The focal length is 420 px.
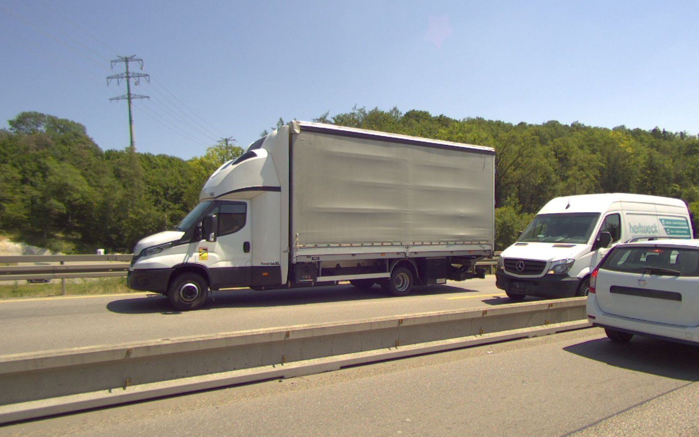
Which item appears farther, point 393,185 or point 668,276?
point 393,185

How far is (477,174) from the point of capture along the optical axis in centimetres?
1178

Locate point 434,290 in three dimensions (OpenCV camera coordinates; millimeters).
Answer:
(2231, 1833, 11093)

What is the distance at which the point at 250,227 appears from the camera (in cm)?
883

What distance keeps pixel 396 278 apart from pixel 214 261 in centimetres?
593

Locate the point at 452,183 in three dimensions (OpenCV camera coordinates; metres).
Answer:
(2.72, -0.89, 11.26)

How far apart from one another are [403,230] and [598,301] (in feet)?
18.1

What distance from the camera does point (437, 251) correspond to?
11.0 m

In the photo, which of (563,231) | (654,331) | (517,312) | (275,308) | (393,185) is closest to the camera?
(654,331)

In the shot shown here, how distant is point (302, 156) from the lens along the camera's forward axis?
9.29 metres

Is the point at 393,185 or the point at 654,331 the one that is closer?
the point at 654,331

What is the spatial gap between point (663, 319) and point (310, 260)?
249 inches

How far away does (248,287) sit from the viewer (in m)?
8.77

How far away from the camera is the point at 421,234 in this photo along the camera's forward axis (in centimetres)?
1070

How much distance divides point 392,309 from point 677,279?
4.67 metres

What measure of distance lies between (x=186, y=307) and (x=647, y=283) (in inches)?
288

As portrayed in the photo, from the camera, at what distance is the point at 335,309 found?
8.19 metres

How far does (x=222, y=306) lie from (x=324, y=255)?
2.41 meters

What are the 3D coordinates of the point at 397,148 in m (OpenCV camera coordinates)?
(1.17, -1.62, 10.34)

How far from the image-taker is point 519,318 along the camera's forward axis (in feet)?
21.4

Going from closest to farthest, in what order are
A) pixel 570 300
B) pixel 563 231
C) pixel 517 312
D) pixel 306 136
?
pixel 570 300, pixel 517 312, pixel 306 136, pixel 563 231

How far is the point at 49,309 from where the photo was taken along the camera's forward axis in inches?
300
